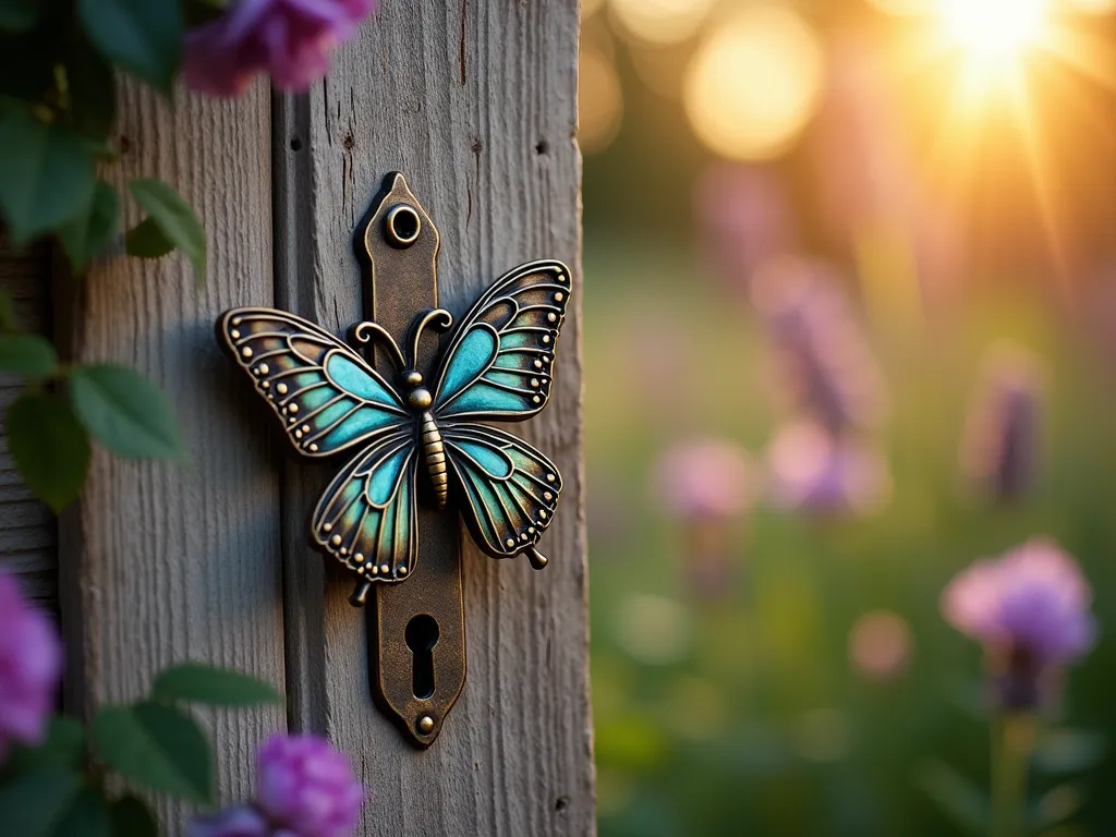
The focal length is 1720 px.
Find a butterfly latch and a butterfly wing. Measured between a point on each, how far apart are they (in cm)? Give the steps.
Butterfly latch: at (417, 440), depth ≈ 48.7 cm
Butterfly wing: at (312, 379), depth ≈ 46.5 cm
Offset across the image ≈ 3.2 cm
Depth offset = 48.7 − 46.5 = 2.2 cm
Total distance = √(offset across the image² + depth offset²) = √(3.2² + 2.2²) = 3.9 cm
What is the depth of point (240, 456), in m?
0.47
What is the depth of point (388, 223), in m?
0.49
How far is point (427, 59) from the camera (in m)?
0.51
